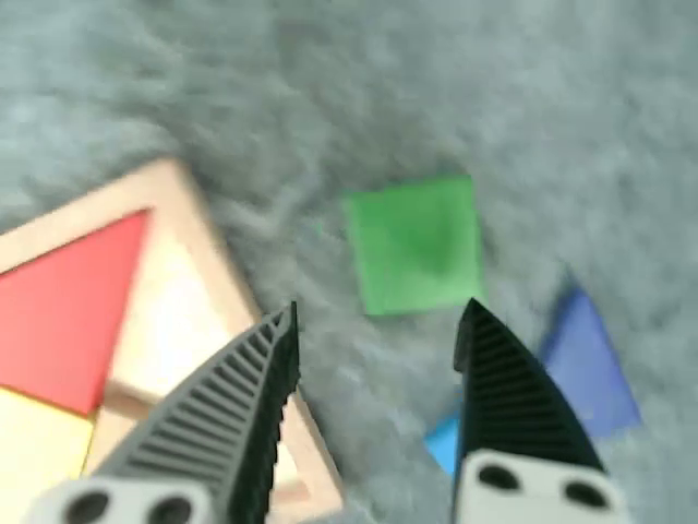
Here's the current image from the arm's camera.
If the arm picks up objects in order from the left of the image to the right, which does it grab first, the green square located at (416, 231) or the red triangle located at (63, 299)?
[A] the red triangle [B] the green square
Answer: [A]
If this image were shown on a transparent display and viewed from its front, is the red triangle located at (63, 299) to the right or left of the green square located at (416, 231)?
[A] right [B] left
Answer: [B]
